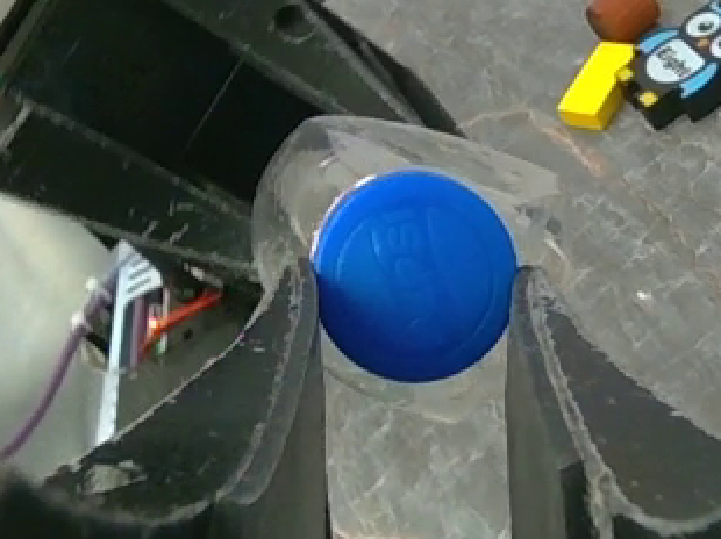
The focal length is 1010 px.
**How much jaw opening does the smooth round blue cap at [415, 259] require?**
around 0.03 m

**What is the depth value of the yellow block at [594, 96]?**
around 0.51 m

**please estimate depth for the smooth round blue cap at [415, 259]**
around 0.14 m

